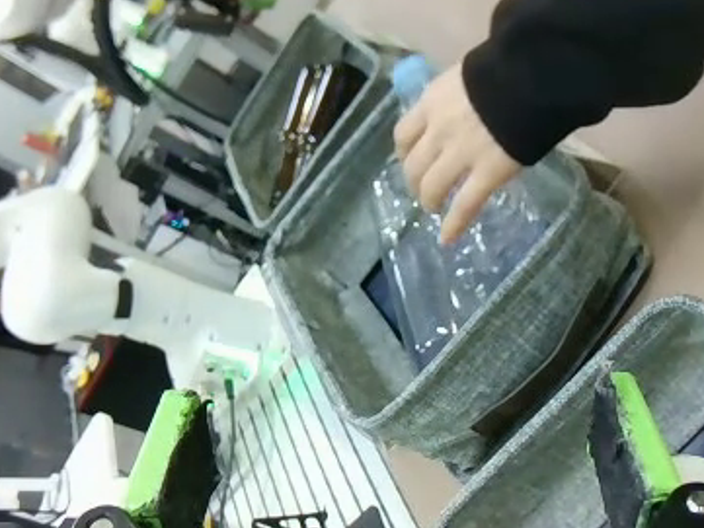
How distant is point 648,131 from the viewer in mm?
490

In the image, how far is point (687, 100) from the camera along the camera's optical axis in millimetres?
470

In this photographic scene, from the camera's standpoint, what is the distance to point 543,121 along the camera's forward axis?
351mm

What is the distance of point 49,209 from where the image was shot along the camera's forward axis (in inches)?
35.36

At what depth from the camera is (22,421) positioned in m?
4.29

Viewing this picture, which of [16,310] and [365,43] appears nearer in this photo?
[365,43]

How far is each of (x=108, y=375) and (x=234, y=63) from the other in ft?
4.30

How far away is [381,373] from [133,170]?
77.91 inches

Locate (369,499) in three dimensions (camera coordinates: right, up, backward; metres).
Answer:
(0.019, -0.270, -0.781)

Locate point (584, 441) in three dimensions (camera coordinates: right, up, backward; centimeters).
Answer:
(14.0, -10.9, -40.5)

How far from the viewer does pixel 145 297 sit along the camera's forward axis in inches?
38.64

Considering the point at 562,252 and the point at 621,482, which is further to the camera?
the point at 562,252

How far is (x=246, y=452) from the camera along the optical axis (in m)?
1.01

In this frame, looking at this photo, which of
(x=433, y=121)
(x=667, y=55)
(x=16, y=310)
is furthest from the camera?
(x=16, y=310)

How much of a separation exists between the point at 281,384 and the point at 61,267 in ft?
1.16

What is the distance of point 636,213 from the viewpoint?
18.70 inches

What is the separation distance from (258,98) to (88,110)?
78.96 inches

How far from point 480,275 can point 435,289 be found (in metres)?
0.05

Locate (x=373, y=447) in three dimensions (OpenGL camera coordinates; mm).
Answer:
(24, -215, -812)

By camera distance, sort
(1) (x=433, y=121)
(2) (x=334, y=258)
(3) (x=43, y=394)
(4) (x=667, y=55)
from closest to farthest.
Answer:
1. (4) (x=667, y=55)
2. (1) (x=433, y=121)
3. (2) (x=334, y=258)
4. (3) (x=43, y=394)

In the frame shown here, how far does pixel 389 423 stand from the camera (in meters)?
0.43

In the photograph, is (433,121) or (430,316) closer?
(433,121)

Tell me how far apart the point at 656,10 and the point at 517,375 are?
0.802ft
